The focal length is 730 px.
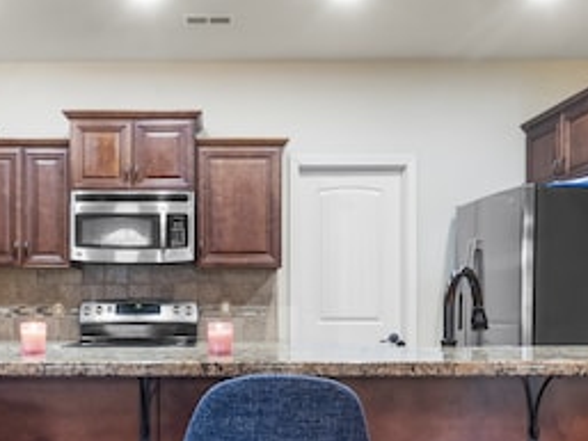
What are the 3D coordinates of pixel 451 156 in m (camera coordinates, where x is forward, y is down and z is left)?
(4.67, -0.36, -0.93)

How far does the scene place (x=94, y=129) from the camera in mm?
4024

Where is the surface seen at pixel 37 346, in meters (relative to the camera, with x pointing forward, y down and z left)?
(1.61, 0.29, 0.60)

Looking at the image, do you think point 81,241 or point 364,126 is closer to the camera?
point 81,241

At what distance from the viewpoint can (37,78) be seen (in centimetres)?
441

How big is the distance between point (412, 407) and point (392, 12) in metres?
2.68

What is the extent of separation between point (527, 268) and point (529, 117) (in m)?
1.52

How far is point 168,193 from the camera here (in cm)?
401

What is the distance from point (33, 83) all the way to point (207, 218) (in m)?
1.41

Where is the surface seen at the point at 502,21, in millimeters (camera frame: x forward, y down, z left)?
(4139, -1004, -1048)

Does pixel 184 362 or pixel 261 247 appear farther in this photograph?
pixel 261 247

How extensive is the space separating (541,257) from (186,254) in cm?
176

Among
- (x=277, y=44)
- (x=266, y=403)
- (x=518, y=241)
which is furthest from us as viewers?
(x=277, y=44)

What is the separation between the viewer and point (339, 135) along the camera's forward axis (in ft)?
15.2

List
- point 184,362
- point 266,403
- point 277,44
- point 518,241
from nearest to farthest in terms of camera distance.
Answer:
point 266,403, point 184,362, point 518,241, point 277,44

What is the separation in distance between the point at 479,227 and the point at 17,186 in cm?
255

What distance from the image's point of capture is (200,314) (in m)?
4.33

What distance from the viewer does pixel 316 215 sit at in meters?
4.56

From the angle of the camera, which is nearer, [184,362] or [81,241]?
[184,362]

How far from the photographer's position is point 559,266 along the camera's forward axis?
11.5ft

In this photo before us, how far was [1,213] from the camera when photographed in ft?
13.0

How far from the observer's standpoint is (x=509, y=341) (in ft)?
12.1

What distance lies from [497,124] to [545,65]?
455 millimetres
